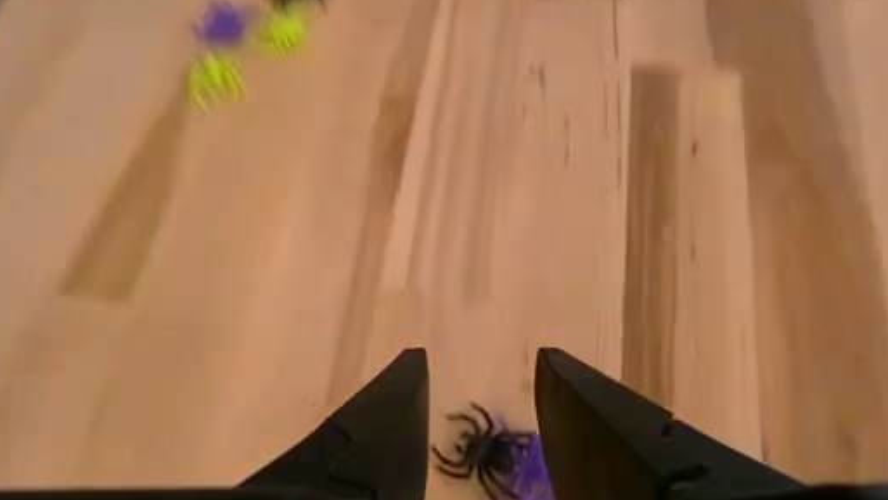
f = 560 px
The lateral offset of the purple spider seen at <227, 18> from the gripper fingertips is 11.2 cm to the left.
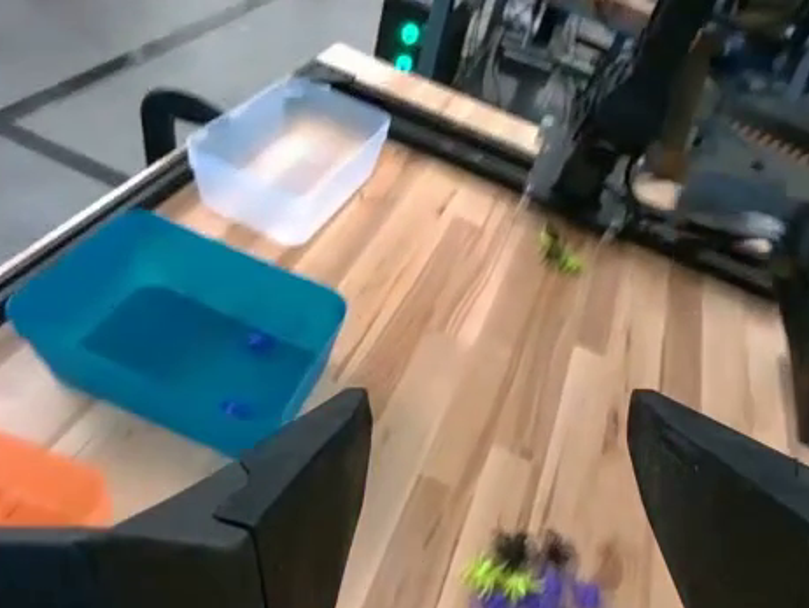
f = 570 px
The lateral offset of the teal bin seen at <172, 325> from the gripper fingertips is 22.8 cm to the left.
